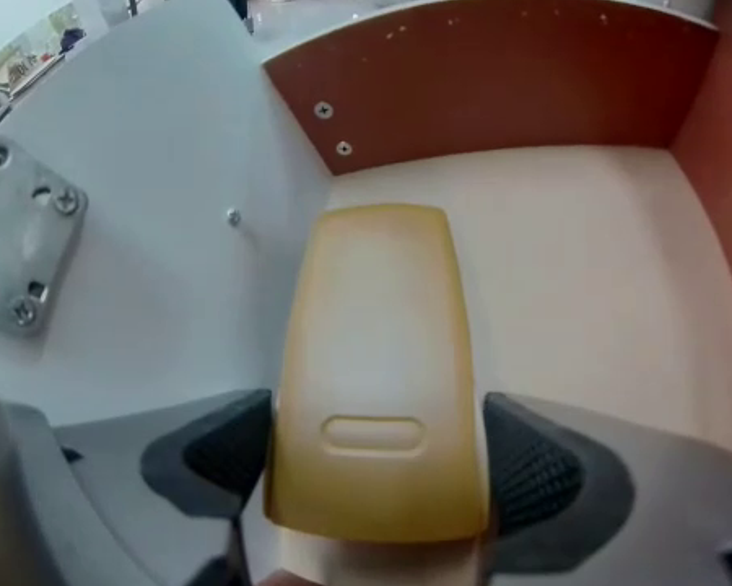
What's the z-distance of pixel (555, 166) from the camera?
Looks like 12.9 cm.
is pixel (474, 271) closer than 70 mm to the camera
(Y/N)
N.
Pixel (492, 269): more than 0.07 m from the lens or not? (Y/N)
Y.
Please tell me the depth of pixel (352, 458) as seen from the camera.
It's roughly 7.3 cm from the lens.
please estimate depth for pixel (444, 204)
I'd estimate 14.9 cm.
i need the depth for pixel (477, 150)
Depth: 15.0 cm.
